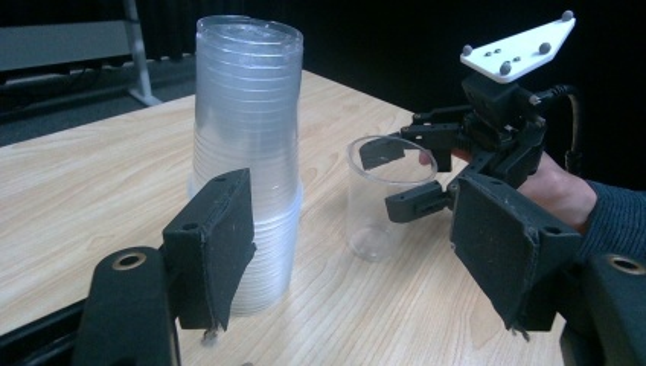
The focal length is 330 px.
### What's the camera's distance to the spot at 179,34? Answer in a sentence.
The spot at 179,34 sits about 2.150 m away.

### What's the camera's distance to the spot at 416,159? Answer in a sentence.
The spot at 416,159 sits about 0.280 m away.

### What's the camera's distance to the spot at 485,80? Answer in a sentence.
The spot at 485,80 sits about 0.239 m away.

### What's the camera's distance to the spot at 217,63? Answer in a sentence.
The spot at 217,63 sits about 0.147 m away.

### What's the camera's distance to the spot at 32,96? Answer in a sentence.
The spot at 32,96 sits about 1.550 m away.

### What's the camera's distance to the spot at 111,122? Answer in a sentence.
The spot at 111,122 sits about 0.414 m away.

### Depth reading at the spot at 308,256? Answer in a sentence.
It's 0.288 m away.

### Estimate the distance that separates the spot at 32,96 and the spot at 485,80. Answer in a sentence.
The distance is about 2.011 m.

